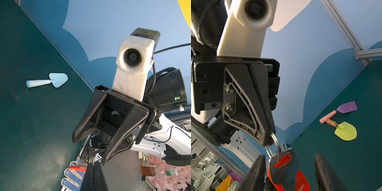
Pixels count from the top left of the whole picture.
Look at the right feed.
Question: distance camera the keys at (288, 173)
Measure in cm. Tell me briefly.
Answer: The depth is 10.8 cm.

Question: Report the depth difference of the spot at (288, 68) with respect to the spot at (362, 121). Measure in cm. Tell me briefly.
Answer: It's 24.1 cm deeper.

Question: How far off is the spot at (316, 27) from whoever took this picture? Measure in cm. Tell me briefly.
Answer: The depth is 78.6 cm.

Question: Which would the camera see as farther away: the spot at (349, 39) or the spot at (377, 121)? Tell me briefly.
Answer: The spot at (349, 39) is farther.

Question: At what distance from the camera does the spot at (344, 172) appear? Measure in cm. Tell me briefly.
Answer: It's roughly 47.7 cm from the lens.

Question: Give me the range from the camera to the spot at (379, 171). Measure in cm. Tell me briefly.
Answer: It's about 40.0 cm away.

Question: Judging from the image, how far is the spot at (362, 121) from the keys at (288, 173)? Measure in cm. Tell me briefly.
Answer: Roughly 55.4 cm.

